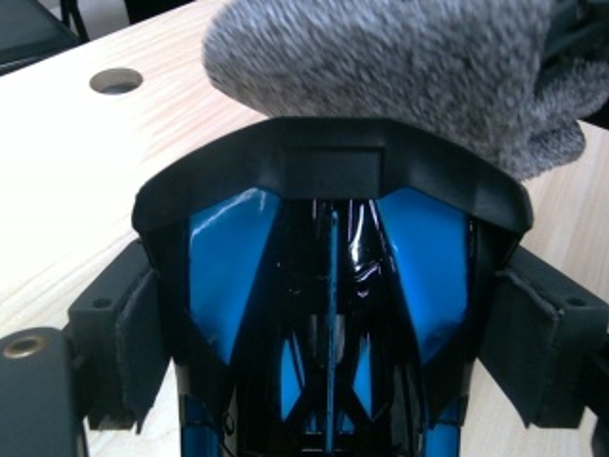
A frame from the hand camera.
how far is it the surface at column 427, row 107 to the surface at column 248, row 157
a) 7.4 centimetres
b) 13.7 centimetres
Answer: a) 7.4 centimetres
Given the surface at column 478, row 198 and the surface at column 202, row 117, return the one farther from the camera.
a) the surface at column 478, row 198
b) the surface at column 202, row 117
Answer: b) the surface at column 202, row 117
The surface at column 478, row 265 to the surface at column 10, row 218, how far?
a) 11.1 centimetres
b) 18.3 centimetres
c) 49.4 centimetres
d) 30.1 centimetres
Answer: d) 30.1 centimetres
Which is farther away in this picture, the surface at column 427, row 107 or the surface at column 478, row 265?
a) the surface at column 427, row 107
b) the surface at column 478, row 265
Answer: a) the surface at column 427, row 107
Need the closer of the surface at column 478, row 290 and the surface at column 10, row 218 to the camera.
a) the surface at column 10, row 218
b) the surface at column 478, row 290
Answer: b) the surface at column 478, row 290
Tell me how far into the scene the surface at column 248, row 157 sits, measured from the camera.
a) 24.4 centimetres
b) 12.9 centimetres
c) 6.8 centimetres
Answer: c) 6.8 centimetres
